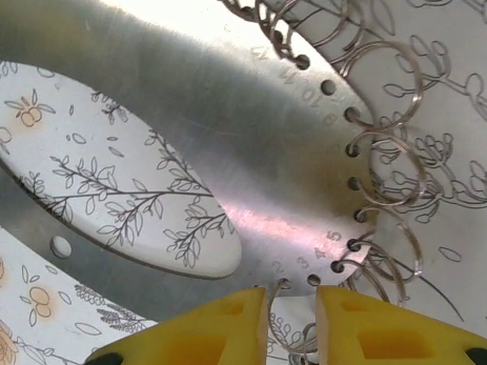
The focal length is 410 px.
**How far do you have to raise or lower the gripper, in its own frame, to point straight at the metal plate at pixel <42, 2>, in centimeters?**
Up by 6 centimeters.

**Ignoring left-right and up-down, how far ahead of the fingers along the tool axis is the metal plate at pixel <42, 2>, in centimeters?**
7 centimeters.

